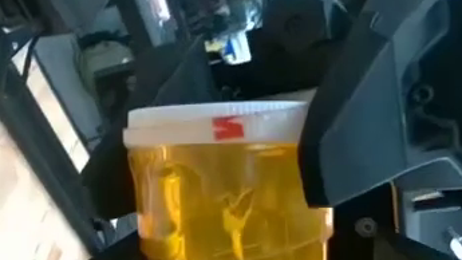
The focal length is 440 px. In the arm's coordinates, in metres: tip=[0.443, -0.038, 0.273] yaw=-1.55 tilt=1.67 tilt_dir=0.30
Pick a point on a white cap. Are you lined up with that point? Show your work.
White cap: pixel (236, 122)
Spot straight below the gripper: (272, 244)
Gap right in the picture ≈ -0.031 m
Gap up in the picture ≈ -0.025 m (measured parallel to the ground, though from here the point appears above the landing spot)
Picture right, in the arm's axes = (cos(yaw), sin(yaw)) = (cos(-1.55), sin(-1.55)) = (0.021, -1.000)
Picture up, in the arm's axes = (-sin(yaw), cos(yaw)) = (1.000, 0.021)
Move = gap right · picture right + gap up · picture up = -0.031 · (0.021, -1.000) + (-0.025) · (1.000, 0.021) = (-0.026, 0.030) m
Goal = tip + move = (0.443, -0.038) + (-0.026, 0.030) = (0.417, -0.008) m
Distance to move = √((-0.026)² + 0.030²) = 0.040 m
Lined up (within 0.02 m)? 0.040 ≥ 0.02, so no
